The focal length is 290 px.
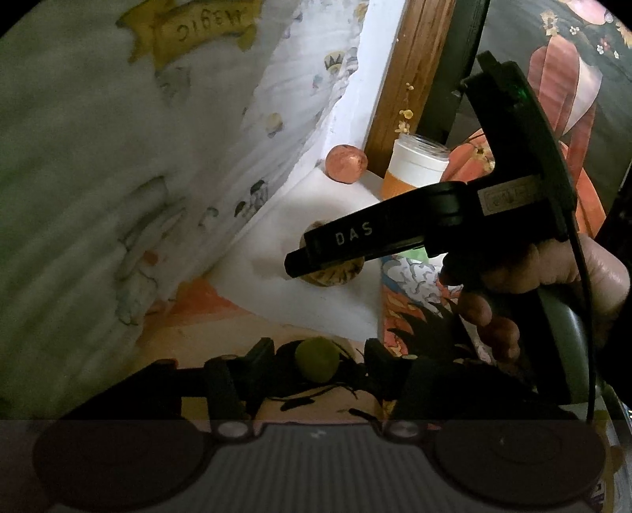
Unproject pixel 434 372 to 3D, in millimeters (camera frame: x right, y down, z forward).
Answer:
(37, 31, 84)

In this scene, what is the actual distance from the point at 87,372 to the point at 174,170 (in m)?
0.078

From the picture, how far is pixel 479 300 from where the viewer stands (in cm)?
14.4

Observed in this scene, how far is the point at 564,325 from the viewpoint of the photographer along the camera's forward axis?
0.110 meters

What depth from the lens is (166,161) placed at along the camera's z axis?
8.3 centimetres

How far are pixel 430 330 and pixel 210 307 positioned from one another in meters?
0.166

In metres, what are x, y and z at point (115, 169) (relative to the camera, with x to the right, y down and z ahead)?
(-0.055, -0.028, 0.062)

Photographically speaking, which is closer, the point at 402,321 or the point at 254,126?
the point at 254,126

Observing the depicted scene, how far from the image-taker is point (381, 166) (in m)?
0.481

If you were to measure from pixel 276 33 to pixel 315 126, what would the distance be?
0.131 meters

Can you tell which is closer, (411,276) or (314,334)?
(314,334)

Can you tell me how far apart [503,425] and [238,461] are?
0.060 metres

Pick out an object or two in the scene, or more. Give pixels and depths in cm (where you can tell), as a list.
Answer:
- cup (415, 166): 36.8 cm
- small green fruit (317, 359): 15.7 cm
- striped fruit (332, 272)
- patterned cloth (411, 300): 24.7 cm

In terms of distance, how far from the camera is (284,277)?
23.0 centimetres

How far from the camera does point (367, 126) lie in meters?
0.455

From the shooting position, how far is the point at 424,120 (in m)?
0.604

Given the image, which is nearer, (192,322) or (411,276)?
(192,322)

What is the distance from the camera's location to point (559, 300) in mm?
113
